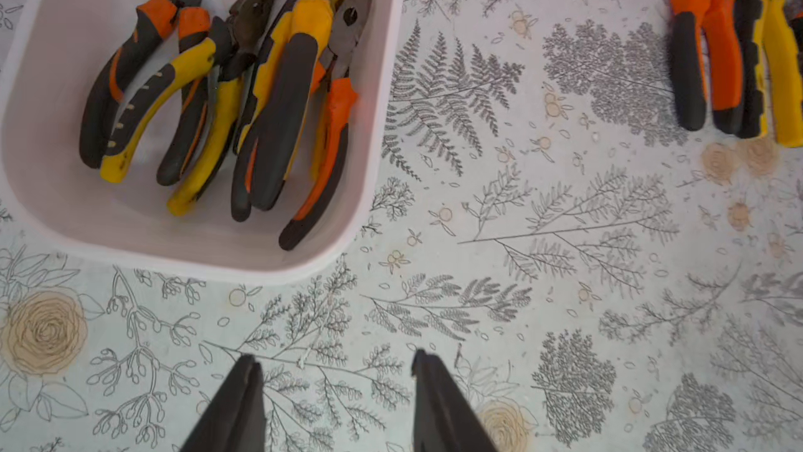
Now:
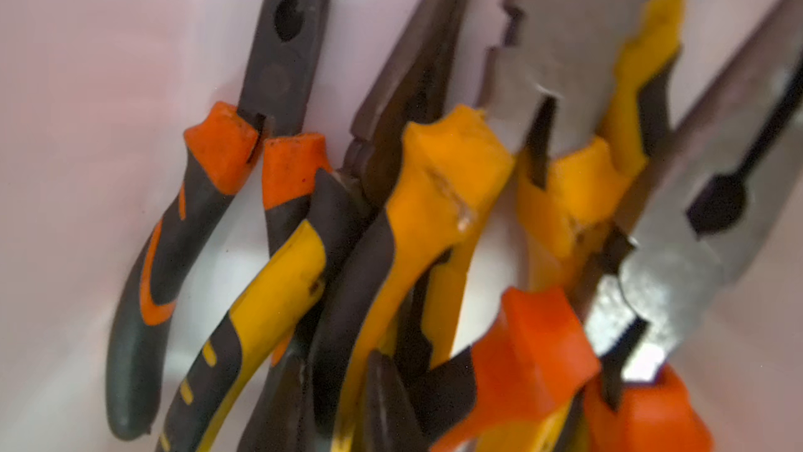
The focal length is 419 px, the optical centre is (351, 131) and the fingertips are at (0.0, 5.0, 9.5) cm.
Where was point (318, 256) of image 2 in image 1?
[213, 50]
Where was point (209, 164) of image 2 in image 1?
[152, 16]
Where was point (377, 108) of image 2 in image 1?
[242, 1]
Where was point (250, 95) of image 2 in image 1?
out of view
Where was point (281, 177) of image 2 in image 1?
[190, 22]
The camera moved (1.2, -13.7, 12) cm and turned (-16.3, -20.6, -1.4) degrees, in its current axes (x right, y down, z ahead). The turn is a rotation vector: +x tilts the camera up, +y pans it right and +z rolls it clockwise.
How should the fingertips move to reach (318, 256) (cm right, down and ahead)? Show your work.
Match in image 1: (213, 50)
Lens distortion: small
With the camera's turn undone = (213, 50) rotated by (16.3, 20.6, 1.4) degrees = (367, -79)
Shift in y = -79 - 256 = -335 px
Pixels from centre = -79 - 131 = -210 px
Depth = (focal length × move down - pixels from centre × move ahead) / shift = (419 × (-13.7) - (-210) × 12) / (-335) = (-5740.3 - (-2520)) / (-335) = -3220.3 / (-335) = 9.6 cm
Right of the camera ≈ -0.8 cm
Down from the camera ≈ 2.7 cm
Offset = (right, down, depth) - fingertips = (-0.8, 2.7, 9.6) - (0.0, 5.0, 9.5) = (-0.8, -2.3, 0.1) cm
Between the fingers? no
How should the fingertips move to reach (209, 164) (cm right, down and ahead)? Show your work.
Match in image 1: (152, 16)
Lens distortion: small
With the camera's turn undone = (152, 16) rotated by (16.3, 20.6, 1.4) degrees = (308, -111)
Shift in y = -111 - 164 = -275 px
Pixels from centre = -111 - 131 = -242 px
Depth = (focal length × move down - pixels from centre × move ahead) / shift = (419 × (-13.7) - (-242) × 12) / (-275) = (-5740.3 - (-2904)) / (-275) = -2836.3 / (-275) = 10.3 cm
Right of the camera = (x - centre x) × depth / focal length = (209 - 351) × 10.3 / 419 = -3.5 cm
Down from the camera = (y - centre y) × depth / focal length = (164 - 131) × 10.3 / 419 = 0.8 cm
Offset = (right, down, depth) - fingertips = (-3.5, 0.8, 10.3) - (0.0, 5.0, 9.5) = (-3.5, -4.2, 0.8) cm
Between the fingers? no
